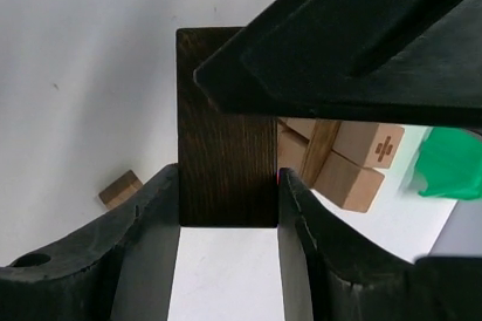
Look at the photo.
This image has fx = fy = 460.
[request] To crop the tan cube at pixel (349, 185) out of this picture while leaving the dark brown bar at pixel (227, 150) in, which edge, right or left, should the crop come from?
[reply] Right.
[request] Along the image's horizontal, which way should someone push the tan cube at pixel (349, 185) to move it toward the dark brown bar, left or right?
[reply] Left.
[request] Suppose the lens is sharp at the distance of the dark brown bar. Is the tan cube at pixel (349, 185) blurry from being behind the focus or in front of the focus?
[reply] Behind the focus.
